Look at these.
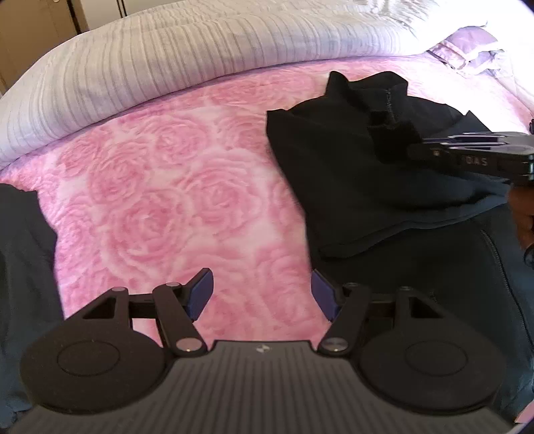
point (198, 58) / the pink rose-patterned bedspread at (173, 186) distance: 30.7cm
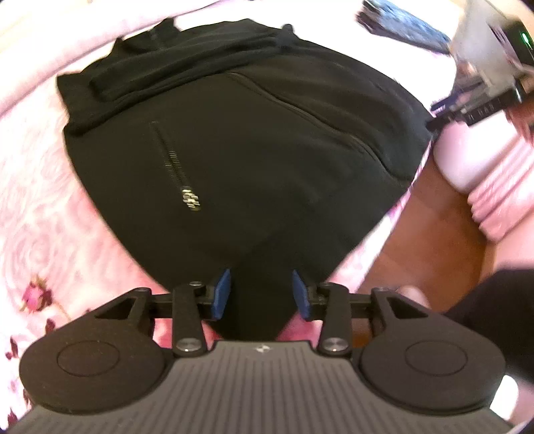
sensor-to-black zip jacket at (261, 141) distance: 25.8cm
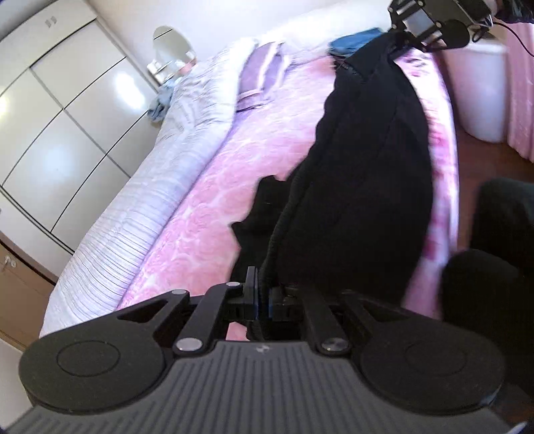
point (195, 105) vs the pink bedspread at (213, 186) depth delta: 27.1cm
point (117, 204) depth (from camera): 101.8cm
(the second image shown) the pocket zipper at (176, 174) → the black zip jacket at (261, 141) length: 9.4cm
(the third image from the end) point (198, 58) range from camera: 43.9cm
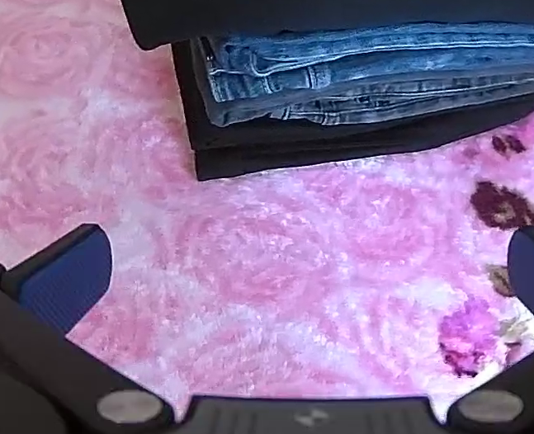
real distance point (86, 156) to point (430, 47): 30.1cm
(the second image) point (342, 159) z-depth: 25.0cm
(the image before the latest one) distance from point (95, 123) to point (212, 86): 136.5cm
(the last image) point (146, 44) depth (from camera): 40.0cm
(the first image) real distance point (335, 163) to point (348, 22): 52.4cm
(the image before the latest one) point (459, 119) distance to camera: 100.0cm
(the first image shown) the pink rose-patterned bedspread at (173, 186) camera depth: 34.2cm
